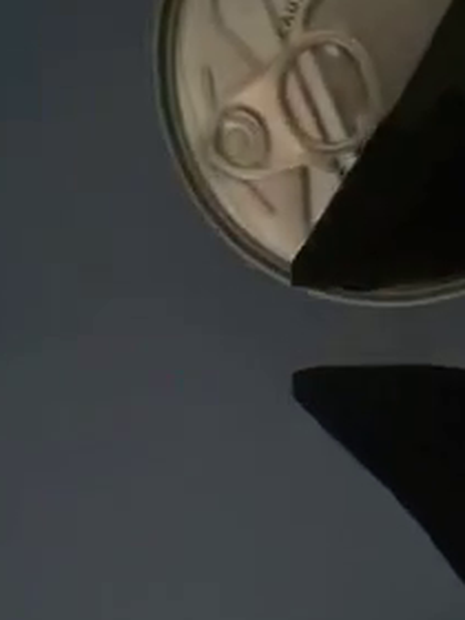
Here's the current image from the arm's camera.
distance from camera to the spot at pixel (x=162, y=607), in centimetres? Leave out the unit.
20.1
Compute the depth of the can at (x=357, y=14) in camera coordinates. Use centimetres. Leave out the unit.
12.8
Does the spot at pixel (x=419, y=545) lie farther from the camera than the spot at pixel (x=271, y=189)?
Yes
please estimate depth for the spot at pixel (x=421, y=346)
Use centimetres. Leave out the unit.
17.1
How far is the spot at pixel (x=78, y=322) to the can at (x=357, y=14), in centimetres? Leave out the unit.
9.9
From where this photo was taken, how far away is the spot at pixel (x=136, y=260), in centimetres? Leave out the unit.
17.9
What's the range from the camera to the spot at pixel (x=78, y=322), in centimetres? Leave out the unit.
18.6
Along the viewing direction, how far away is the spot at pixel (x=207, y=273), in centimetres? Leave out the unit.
17.7
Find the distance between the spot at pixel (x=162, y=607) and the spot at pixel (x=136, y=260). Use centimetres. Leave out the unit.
10.1
